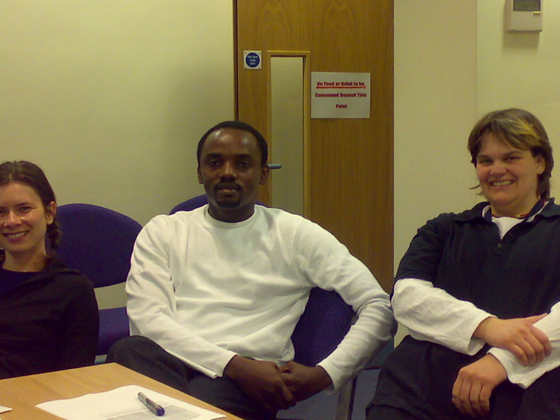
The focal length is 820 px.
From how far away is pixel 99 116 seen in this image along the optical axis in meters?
4.52

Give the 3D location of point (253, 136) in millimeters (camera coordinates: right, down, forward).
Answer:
(-80, -220, 2478)

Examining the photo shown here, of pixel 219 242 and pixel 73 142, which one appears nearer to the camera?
pixel 219 242

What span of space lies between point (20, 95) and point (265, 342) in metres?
2.73

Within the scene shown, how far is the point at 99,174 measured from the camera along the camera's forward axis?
455 cm

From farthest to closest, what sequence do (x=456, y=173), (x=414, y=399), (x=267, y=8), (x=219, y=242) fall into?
(x=267, y=8)
(x=456, y=173)
(x=219, y=242)
(x=414, y=399)

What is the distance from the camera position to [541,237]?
2.00 metres

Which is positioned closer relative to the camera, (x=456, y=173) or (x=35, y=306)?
(x=35, y=306)

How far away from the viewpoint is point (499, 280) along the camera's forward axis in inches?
78.9

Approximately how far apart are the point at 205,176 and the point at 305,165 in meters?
2.07

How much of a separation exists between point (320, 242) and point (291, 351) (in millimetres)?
310

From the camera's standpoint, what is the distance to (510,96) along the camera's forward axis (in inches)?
111

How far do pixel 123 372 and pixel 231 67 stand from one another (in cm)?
328

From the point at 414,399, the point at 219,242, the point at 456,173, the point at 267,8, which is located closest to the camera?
the point at 414,399

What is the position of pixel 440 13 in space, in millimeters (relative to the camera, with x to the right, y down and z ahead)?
(592, -721, 2977)

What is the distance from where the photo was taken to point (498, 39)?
9.13 ft

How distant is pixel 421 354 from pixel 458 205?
108cm

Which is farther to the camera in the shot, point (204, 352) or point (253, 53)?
point (253, 53)

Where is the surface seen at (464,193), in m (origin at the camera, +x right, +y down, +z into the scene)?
(0.66, -0.06, 2.94)

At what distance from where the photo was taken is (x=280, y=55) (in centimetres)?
435

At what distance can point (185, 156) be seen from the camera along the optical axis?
185 inches

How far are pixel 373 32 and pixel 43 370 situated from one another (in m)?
2.99

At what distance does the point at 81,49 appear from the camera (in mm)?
4468
